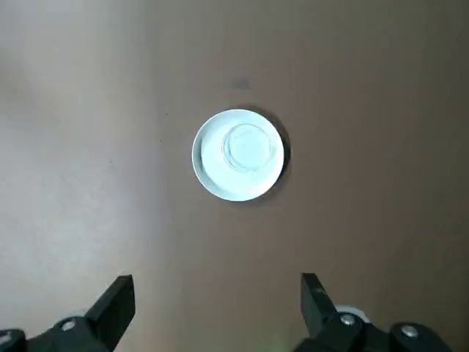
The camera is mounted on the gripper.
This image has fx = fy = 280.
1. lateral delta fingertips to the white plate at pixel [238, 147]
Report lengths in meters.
Right by 0.013 meters.
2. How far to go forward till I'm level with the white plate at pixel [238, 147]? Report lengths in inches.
17.2 inches.
